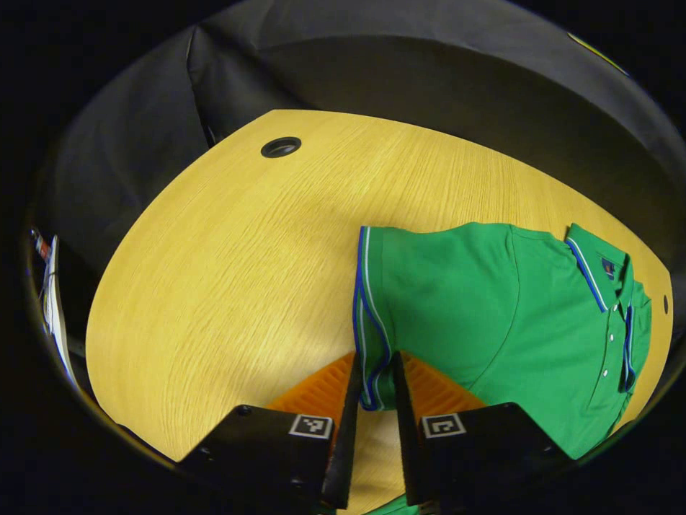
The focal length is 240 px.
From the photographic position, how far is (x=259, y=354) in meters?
0.14

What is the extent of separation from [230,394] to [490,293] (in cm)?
20.9

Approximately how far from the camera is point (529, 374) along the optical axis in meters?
0.11

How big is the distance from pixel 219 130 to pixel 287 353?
1.906ft

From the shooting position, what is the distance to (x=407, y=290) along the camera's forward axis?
6.12 inches

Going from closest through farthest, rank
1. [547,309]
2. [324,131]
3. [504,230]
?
1. [547,309]
2. [504,230]
3. [324,131]

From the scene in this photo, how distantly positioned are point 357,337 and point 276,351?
2.17 inches

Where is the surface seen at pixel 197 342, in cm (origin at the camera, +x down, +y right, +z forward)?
(7.0, -11.4, 13.9)

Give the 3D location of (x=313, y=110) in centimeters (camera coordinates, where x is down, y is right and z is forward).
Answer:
(-27.9, -6.1, 31.4)

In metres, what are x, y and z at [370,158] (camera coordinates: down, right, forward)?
(-0.125, 0.026, 0.233)

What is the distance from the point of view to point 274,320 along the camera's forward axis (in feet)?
0.48

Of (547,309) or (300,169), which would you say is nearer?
(547,309)

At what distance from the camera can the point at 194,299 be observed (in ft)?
0.51

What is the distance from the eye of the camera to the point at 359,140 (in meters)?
0.25

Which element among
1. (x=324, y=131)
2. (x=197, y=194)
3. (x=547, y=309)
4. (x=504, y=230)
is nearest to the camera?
(x=547, y=309)

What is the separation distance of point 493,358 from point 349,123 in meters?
0.35

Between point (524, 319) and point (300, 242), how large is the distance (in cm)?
19.1

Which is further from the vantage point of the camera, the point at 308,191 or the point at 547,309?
the point at 308,191

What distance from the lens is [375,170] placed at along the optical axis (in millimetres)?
221

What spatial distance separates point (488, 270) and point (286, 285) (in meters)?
0.15

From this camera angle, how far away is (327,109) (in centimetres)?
30.9

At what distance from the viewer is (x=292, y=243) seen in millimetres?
178

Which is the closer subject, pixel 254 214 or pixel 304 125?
pixel 254 214
